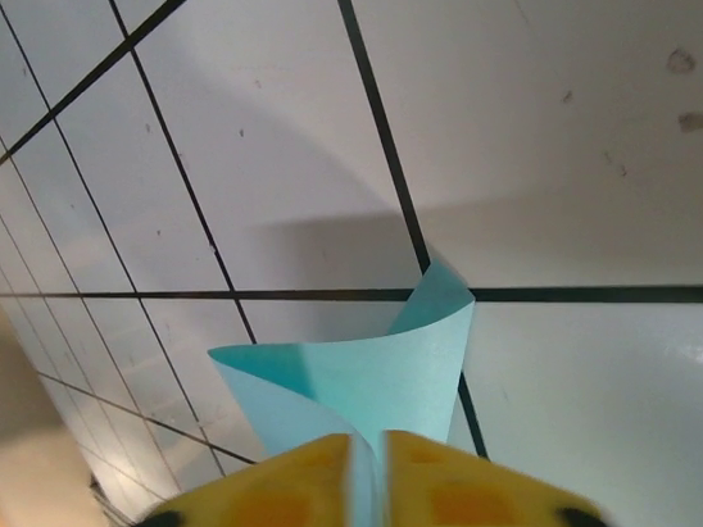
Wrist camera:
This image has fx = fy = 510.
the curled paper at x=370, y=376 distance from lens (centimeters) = 12.4
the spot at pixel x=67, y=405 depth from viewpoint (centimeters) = 55.8
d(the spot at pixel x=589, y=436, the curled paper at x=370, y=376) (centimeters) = 5.5
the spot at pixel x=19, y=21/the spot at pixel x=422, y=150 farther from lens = spot at pixel x=19, y=21
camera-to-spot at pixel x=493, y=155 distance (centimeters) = 10.8
